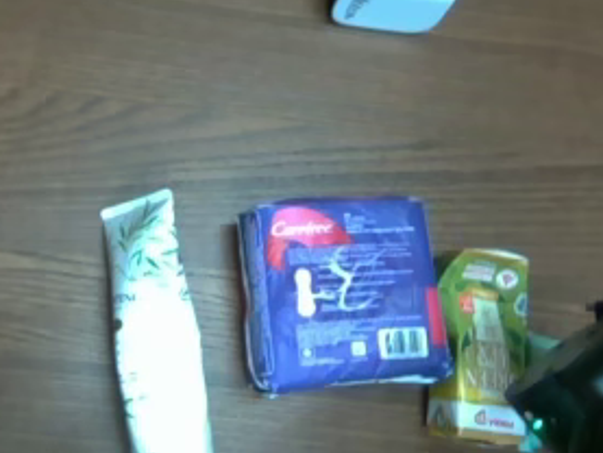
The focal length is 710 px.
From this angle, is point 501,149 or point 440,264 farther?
point 501,149

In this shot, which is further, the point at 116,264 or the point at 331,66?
the point at 331,66

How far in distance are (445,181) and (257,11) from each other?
20.1cm

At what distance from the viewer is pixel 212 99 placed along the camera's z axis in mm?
536

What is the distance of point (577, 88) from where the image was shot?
2.098ft

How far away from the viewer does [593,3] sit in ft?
2.177

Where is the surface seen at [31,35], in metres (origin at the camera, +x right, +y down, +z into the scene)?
(-0.203, -0.143, 0.502)

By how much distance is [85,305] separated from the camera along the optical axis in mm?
478

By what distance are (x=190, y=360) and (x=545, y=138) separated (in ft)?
1.168

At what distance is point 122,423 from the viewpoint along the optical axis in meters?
0.473

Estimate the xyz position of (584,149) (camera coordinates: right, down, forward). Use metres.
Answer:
(0.232, -0.066, 0.629)

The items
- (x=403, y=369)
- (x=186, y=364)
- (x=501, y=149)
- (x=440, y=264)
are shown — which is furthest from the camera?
(x=501, y=149)

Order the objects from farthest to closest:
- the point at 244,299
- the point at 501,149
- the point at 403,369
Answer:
the point at 501,149
the point at 244,299
the point at 403,369

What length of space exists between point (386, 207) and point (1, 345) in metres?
0.279

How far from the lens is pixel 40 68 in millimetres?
499

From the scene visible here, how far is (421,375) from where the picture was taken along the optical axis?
48.5 centimetres

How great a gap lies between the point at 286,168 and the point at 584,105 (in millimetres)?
274

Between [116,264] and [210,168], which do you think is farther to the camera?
[210,168]

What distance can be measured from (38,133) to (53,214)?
61 mm

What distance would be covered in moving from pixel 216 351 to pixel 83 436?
10.6 centimetres

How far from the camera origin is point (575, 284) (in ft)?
1.967

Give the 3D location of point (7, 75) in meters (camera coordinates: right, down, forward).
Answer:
(-0.217, -0.111, 0.490)

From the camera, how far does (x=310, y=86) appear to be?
56.4 cm
